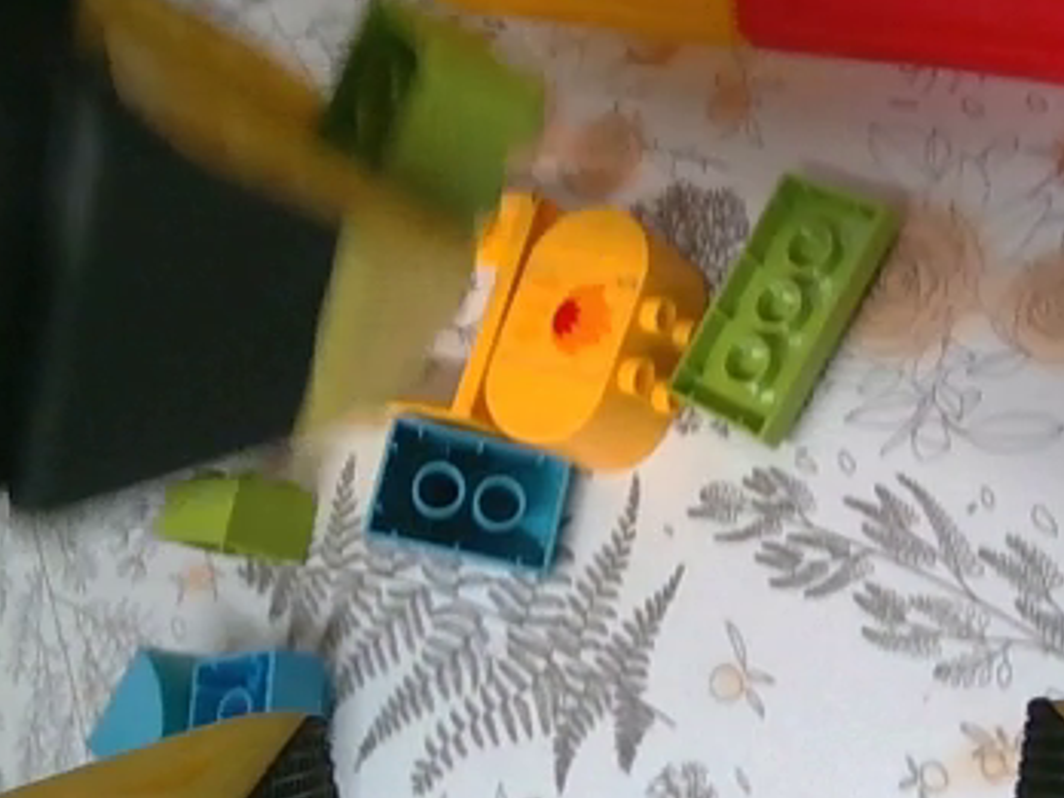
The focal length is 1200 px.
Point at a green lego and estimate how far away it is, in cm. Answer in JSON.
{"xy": [784, 304], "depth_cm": 29.7}
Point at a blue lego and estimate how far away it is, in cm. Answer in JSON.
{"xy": [472, 487], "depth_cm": 31.1}
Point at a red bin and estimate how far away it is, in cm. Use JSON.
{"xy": [992, 7], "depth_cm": 25.7}
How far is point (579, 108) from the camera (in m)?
0.368
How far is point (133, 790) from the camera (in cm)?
7.6
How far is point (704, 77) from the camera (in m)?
0.347
